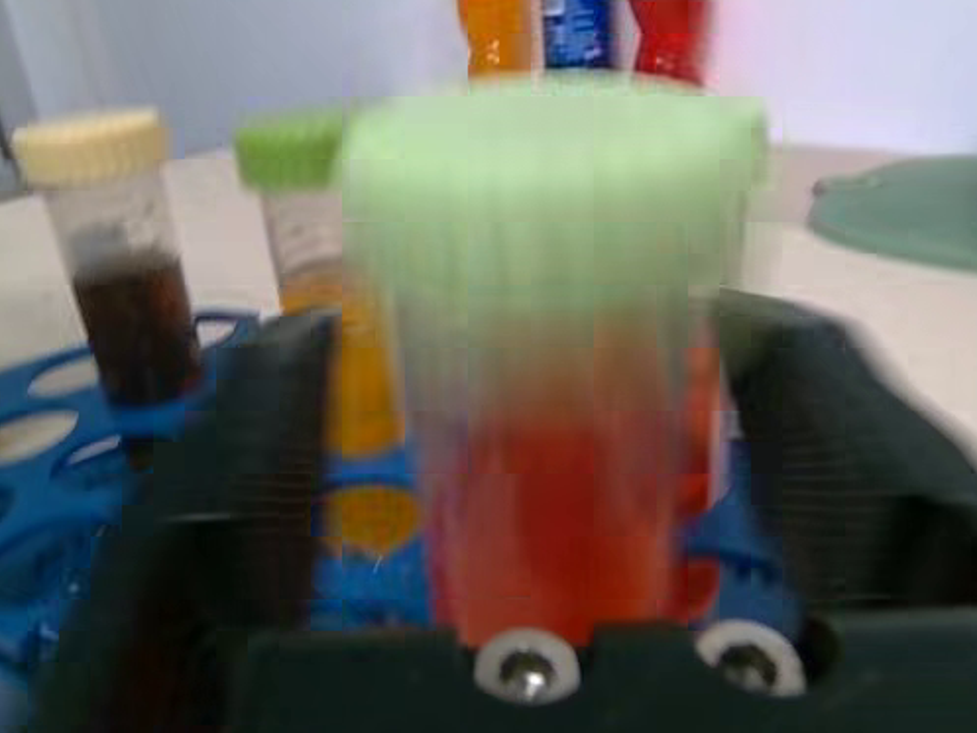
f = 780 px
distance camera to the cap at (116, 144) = 0.18 m.
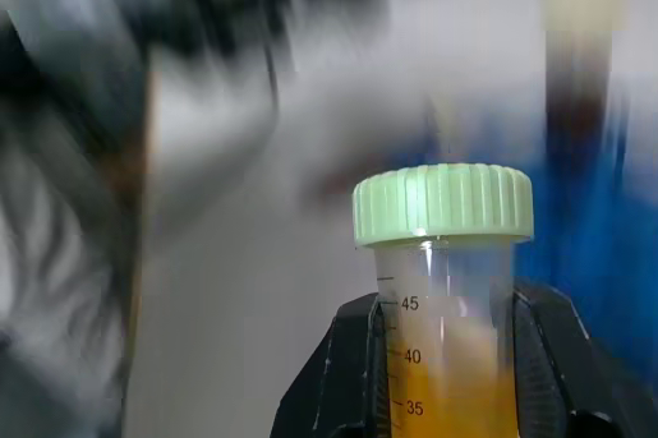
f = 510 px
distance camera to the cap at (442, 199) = 0.08 m.
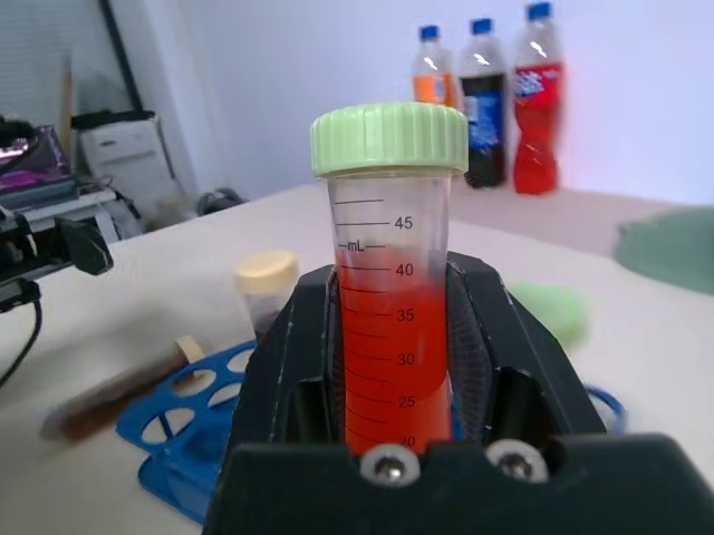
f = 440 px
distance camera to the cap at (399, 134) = 0.08 m.
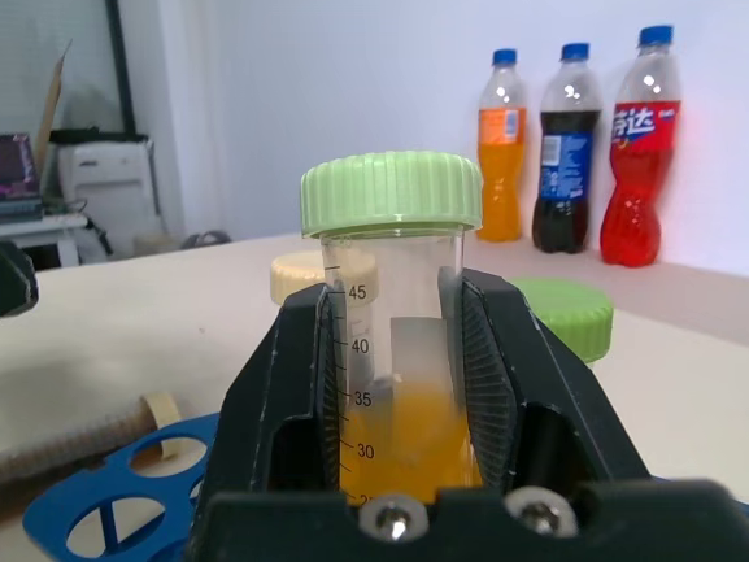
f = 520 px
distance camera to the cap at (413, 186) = 0.09 m.
